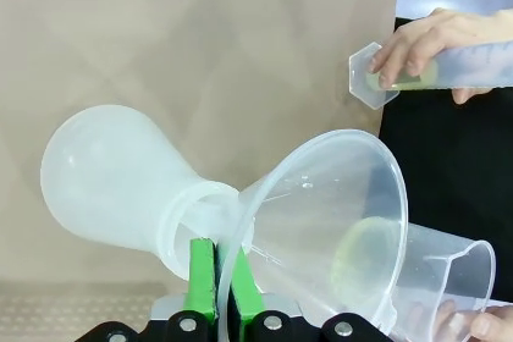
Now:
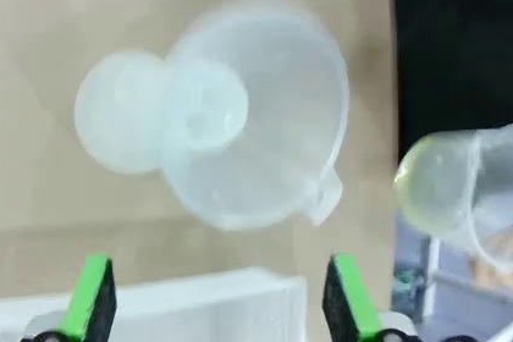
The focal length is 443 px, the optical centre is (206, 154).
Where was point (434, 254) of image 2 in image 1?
hidden
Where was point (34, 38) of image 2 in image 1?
[7, 66]
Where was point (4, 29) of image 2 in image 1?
out of view
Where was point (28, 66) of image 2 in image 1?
out of view
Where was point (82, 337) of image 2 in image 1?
on the gripper
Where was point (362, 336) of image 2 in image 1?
on the gripper
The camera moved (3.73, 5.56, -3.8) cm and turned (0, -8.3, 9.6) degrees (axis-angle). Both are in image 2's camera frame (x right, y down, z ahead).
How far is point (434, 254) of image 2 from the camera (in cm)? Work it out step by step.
Same point in image 1: hidden, so can't triangulate
Depth by eye ≈ 189.3 cm
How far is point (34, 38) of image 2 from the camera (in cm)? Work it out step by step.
Same point in image 1: (7, 66)
Lens distortion: too large to triangulate
Depth by eye ≈ 34.4 cm
